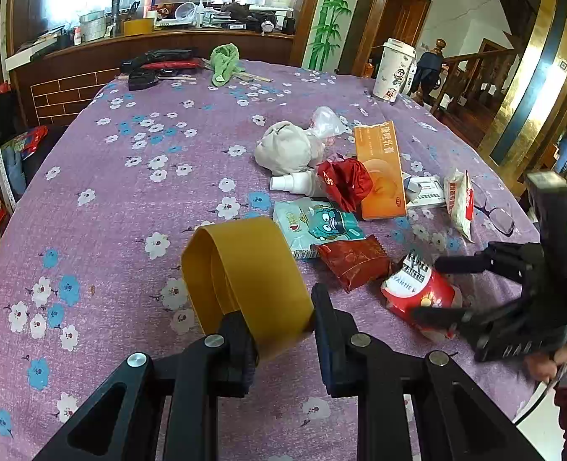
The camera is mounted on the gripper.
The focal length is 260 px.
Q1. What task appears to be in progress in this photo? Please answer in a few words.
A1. Picking up items from a table

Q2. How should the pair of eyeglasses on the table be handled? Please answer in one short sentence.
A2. Lift the eyeglasses gently by the frame and avoid touching the lenses.

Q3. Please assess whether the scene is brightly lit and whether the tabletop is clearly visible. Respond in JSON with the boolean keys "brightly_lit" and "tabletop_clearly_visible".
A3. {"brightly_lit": true, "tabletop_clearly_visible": true}

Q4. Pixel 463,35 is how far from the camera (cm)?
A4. The camera is 286.5 centimeters from pixel 463,35.

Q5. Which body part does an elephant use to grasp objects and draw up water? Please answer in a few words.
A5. Its trunk

